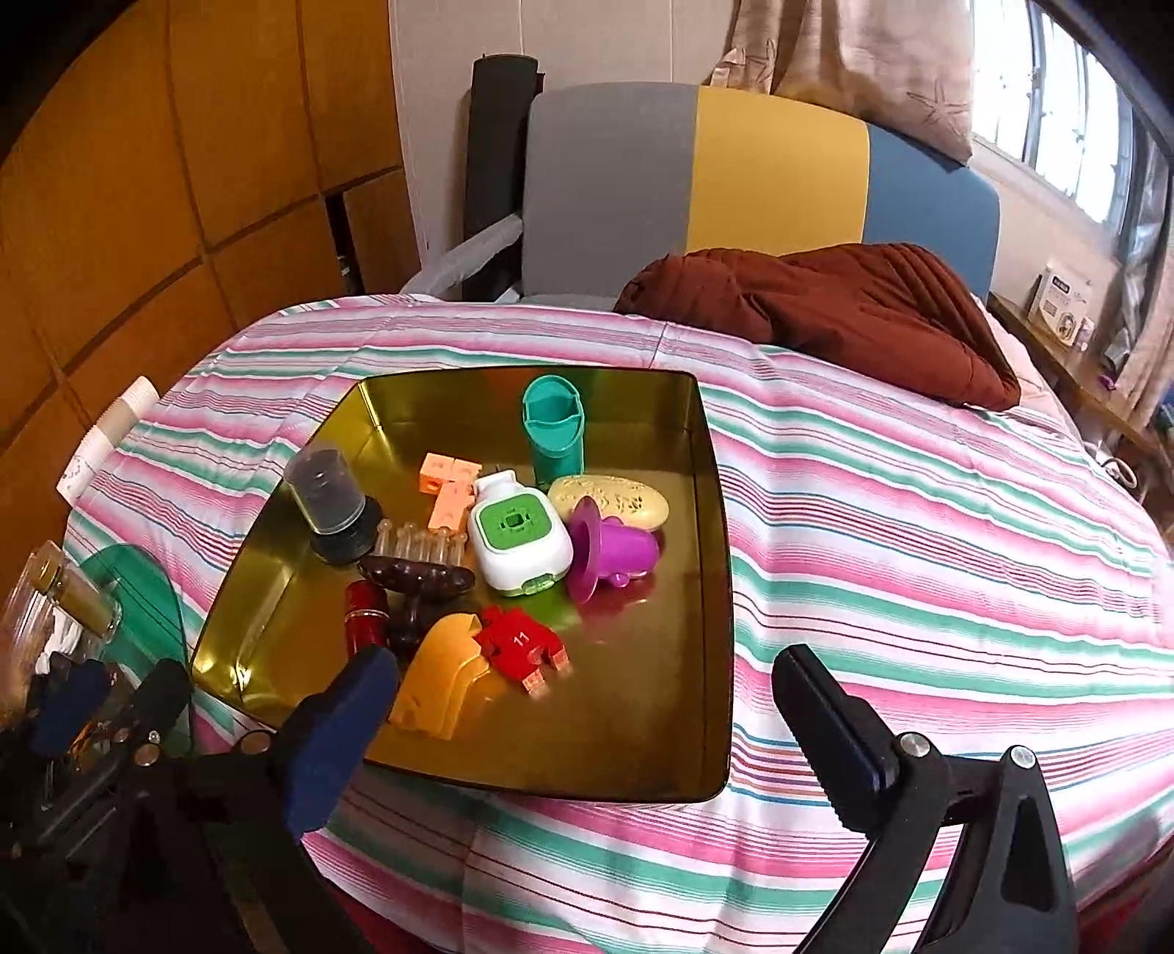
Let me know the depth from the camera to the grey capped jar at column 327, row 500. ~23.9 cm.
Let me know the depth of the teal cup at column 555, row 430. ~26.0 cm.
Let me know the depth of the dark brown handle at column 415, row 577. ~20.0 cm.
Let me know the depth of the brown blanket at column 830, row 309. ~40.9 cm.
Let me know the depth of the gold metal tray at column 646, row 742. ~19.7 cm.
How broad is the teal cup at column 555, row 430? ~3.5 cm.
